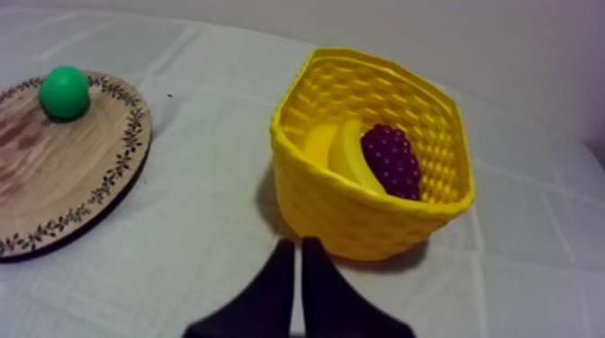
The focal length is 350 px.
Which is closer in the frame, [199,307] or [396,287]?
[199,307]

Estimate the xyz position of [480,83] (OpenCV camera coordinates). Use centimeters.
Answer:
(33.2, -17.3, 62.2)

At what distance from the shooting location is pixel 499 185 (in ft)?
1.498

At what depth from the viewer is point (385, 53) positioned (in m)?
0.611

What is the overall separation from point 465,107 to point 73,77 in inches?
24.43

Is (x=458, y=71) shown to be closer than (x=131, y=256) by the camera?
No

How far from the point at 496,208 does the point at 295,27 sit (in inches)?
17.61

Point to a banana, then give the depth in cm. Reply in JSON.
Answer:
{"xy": [347, 155], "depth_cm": 36.3}

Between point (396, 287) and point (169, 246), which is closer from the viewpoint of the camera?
point (169, 246)

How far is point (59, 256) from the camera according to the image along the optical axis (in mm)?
238

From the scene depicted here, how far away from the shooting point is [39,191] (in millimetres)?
272

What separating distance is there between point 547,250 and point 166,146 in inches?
19.68

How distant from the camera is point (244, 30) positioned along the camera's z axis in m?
0.596

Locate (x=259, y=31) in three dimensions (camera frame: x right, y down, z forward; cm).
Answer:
(-9.6, -25.5, 60.0)

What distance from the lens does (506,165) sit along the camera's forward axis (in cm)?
49.9

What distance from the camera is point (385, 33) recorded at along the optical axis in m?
0.587

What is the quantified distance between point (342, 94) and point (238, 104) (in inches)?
5.26

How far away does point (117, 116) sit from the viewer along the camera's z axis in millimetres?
364
